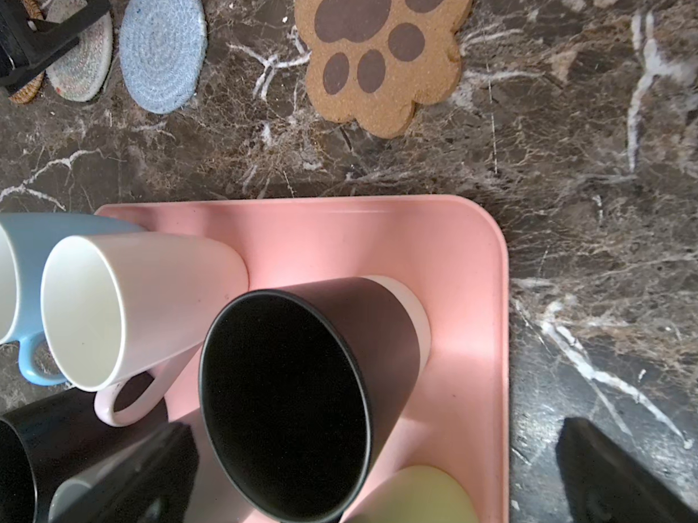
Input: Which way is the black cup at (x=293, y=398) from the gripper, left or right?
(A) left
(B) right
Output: A
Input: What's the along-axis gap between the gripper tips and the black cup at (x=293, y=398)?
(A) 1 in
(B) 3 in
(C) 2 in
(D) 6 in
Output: B
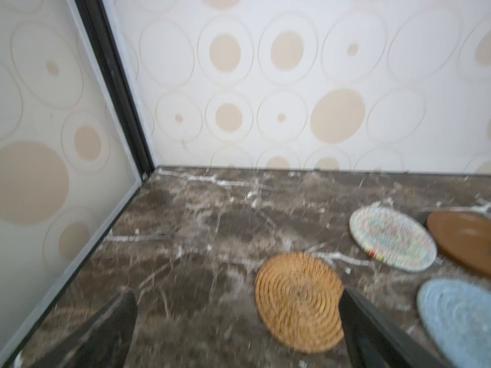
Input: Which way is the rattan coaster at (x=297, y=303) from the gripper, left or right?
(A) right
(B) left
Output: A
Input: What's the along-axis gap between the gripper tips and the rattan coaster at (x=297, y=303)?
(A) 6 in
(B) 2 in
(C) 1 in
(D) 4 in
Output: D
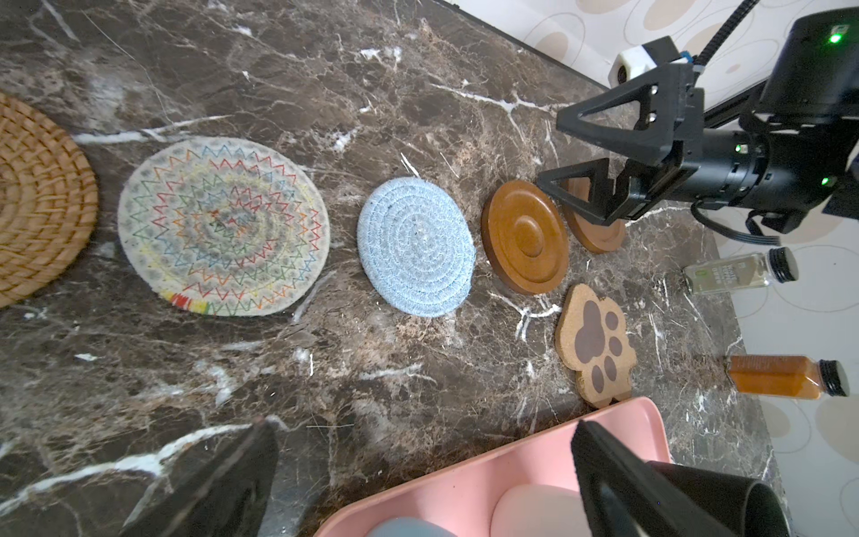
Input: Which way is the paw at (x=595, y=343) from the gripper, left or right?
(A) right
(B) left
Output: A
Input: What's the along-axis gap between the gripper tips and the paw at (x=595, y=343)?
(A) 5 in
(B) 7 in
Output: B
